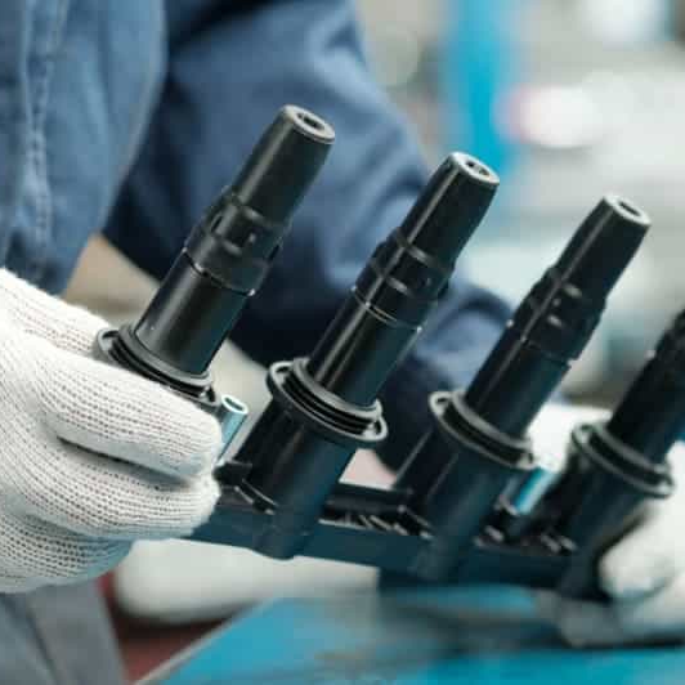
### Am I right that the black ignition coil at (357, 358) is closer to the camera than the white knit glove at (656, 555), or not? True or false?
True.

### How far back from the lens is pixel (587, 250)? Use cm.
Its depth is about 86.6 cm.

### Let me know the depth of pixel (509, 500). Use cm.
It's roughly 93.2 cm from the lens.

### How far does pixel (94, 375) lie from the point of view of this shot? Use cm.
78.5 cm.

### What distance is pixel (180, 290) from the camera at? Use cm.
Close to 80.0 cm.

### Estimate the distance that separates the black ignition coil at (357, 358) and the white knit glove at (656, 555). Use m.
Roughly 0.206 m.

